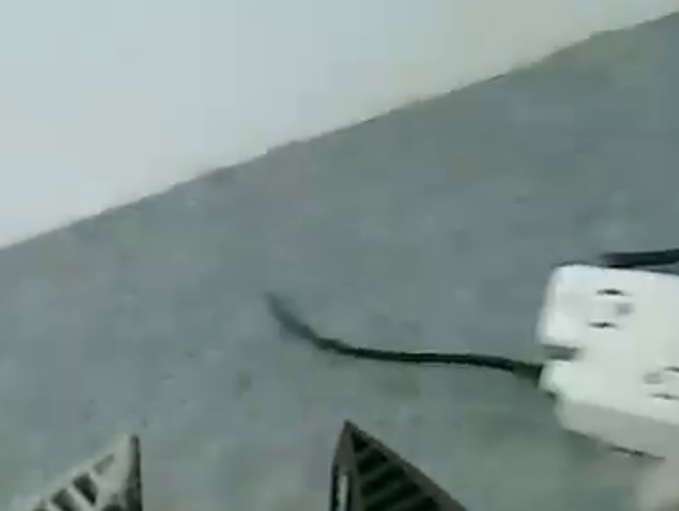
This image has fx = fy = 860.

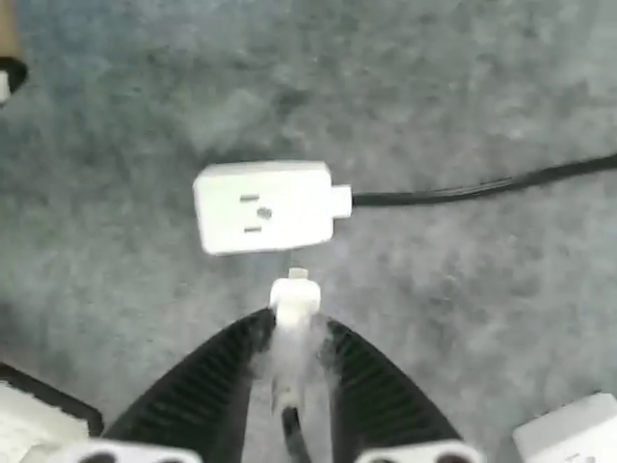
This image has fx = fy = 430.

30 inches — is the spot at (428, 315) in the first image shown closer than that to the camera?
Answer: yes
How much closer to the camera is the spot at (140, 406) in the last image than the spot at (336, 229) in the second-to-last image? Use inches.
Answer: 12.7 inches
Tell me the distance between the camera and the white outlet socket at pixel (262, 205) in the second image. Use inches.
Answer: 6.1 inches
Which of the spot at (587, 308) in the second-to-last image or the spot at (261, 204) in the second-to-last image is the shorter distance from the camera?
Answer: the spot at (587, 308) in the second-to-last image
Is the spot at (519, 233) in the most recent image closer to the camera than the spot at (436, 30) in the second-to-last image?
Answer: yes
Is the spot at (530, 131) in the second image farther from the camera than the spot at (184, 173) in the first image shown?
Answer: no
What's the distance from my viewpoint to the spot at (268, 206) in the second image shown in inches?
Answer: 6.1 inches
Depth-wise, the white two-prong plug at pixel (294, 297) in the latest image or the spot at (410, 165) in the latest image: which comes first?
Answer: the white two-prong plug at pixel (294, 297) in the latest image
